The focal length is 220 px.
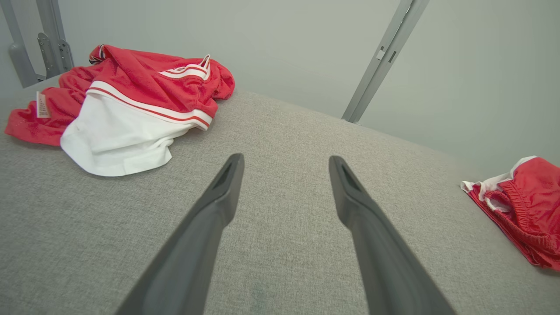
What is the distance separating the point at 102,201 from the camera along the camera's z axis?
0.173 metres

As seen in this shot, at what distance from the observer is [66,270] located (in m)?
0.135

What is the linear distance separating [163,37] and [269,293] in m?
0.733

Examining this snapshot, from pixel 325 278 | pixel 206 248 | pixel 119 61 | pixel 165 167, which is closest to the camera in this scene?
pixel 206 248

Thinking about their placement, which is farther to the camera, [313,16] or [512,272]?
[313,16]

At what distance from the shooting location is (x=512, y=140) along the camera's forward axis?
0.778 m

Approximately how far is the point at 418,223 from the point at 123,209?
30.9 cm

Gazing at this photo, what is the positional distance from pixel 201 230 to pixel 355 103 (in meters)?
0.741

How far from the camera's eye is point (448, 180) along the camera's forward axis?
360 millimetres

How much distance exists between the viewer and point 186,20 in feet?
1.964

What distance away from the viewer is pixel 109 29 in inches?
24.27

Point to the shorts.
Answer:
(529, 205)

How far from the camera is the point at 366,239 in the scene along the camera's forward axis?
2.59 inches

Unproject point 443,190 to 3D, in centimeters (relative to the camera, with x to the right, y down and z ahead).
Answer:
(25.7, 6.2, 33.0)

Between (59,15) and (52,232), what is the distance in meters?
0.816

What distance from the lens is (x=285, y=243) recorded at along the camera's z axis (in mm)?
190

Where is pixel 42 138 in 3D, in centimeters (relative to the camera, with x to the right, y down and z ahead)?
(-22.7, -1.2, 19.2)

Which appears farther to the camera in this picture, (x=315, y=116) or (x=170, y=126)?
(x=315, y=116)
